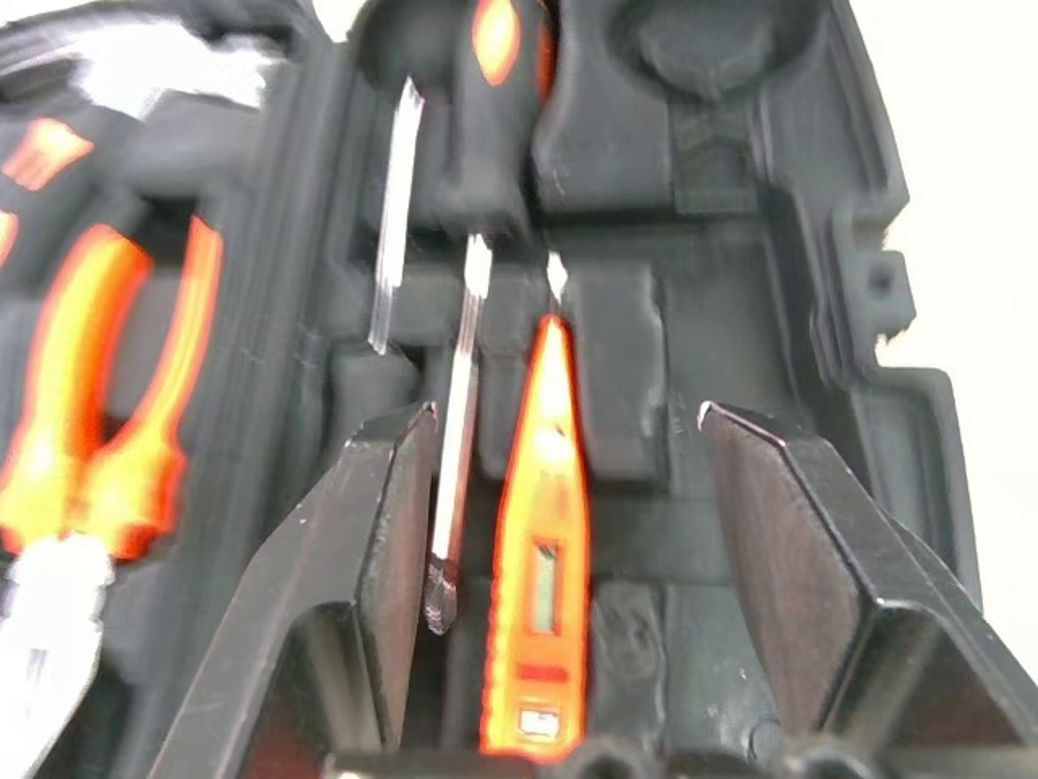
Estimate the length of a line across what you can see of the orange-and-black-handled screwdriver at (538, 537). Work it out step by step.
Physical span ≈ 1.7 cm
Edges: (497, 534), (589, 541)
Apparent span = √((589 - 497)² + (541 - 534)²) = 92 px
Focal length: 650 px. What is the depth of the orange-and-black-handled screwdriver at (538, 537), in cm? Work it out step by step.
Distance = focal length × physical span / apparent span = 650 × 1.7 / 92 = 12.0 cm
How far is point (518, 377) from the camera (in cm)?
14.6
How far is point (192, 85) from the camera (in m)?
0.194
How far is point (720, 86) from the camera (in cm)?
17.1
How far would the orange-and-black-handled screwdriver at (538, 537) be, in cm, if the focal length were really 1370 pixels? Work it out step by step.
Distance = focal length × physical span / apparent span = 1370 × 1.7 / 92 = 25.3 cm
